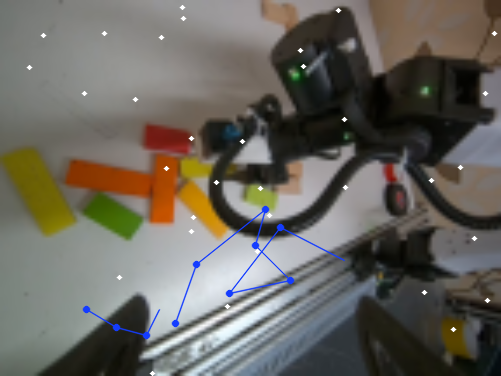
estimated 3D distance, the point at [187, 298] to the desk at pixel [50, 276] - 15.5 centimetres
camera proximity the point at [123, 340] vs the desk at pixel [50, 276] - The point at [123, 340]
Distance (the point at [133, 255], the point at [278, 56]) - 27.2 centimetres
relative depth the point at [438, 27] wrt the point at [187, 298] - 29.3 centimetres
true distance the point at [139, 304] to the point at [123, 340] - 1.3 centimetres
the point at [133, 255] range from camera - 27.1 centimetres
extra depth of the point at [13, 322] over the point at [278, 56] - 3.3 centimetres
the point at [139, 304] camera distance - 8.9 centimetres
